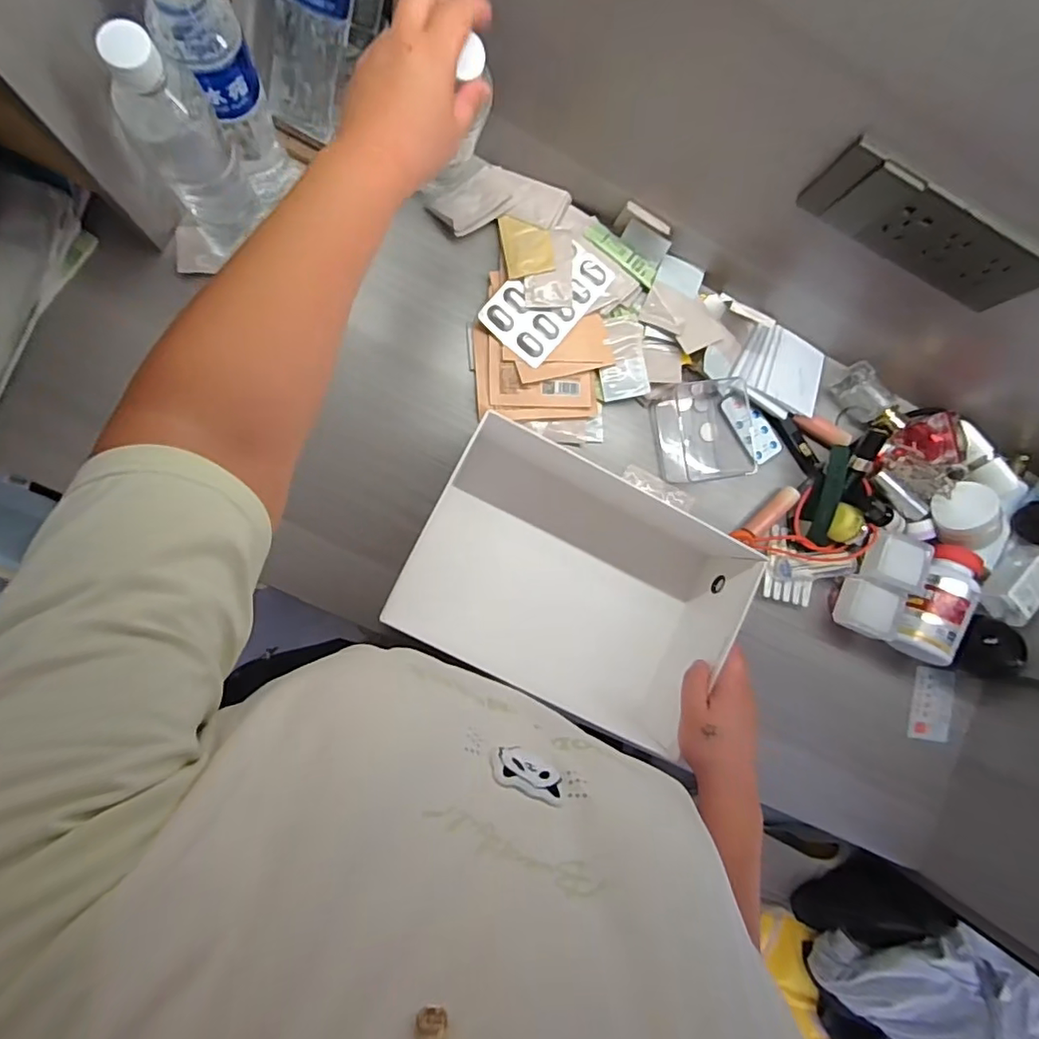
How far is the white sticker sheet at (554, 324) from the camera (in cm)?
58.7
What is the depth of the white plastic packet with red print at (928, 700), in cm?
67.0
